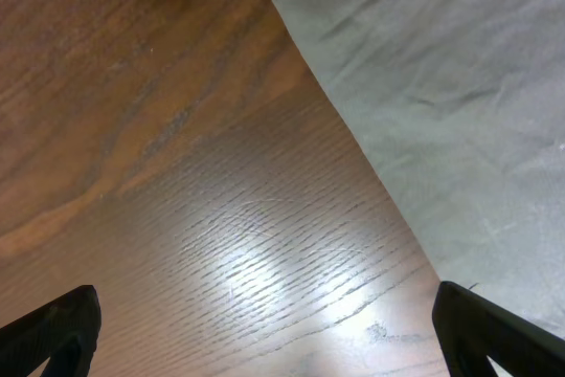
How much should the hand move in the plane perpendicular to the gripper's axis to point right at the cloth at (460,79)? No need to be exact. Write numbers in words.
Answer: Eleven centimetres to the right, five centimetres up
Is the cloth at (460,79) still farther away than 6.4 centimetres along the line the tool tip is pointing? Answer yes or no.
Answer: Yes
